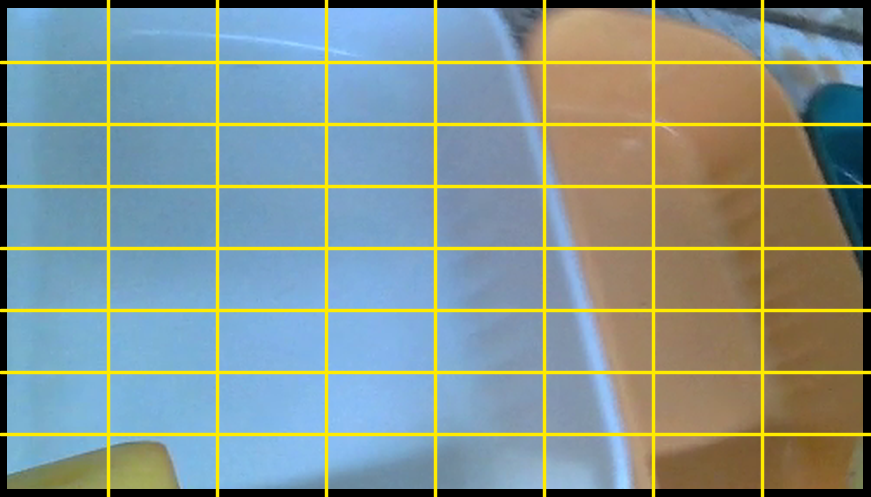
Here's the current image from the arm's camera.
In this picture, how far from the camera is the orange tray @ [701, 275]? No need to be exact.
around 35 cm

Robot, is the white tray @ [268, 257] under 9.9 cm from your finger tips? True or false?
false

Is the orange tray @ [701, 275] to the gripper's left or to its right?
right

